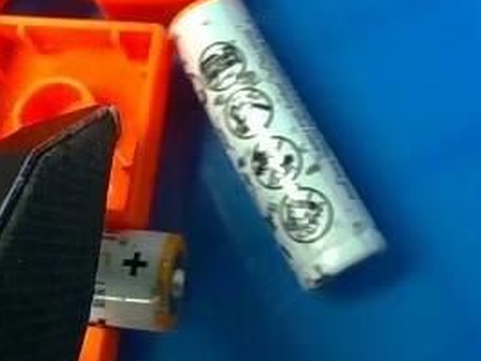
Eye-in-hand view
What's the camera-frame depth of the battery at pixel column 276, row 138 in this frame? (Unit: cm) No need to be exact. 11 cm
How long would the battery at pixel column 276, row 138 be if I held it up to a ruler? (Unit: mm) 50 mm
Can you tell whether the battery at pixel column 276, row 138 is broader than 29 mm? Nope
